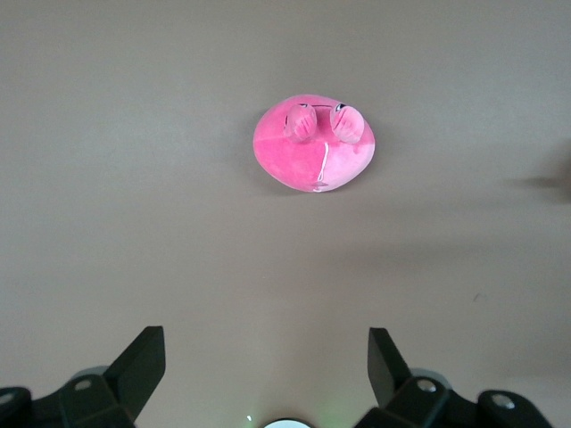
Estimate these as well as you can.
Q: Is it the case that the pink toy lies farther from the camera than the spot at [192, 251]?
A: no
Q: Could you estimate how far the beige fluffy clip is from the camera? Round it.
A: no beige fluffy clip in this image
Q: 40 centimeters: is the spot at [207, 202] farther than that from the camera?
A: yes
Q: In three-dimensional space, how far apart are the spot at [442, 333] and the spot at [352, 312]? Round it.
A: approx. 18 centimeters
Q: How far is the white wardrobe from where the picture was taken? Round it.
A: not found
